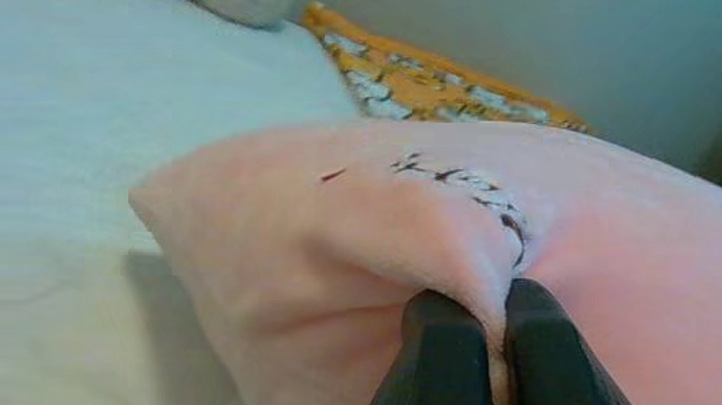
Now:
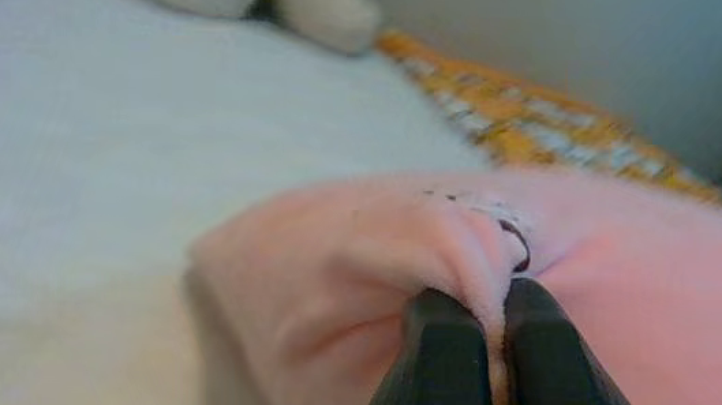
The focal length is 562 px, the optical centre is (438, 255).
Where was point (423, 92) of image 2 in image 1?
[340, 73]
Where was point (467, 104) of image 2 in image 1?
[385, 89]
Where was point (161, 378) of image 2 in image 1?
out of view
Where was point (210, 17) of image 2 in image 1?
out of view
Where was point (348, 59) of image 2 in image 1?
[252, 30]
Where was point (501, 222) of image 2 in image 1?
moved
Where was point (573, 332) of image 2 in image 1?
on the gripper
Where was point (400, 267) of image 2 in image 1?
moved
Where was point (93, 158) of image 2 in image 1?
out of view
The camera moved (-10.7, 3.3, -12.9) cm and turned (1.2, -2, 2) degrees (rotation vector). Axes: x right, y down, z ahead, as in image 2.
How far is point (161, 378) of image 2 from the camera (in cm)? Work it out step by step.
Match in image 1: out of view, so can't triangulate
Estimated depth ≈ 29.3 cm
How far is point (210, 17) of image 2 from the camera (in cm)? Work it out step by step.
Match in image 1: out of view, so can't triangulate
Estimated depth ≈ 91.2 cm
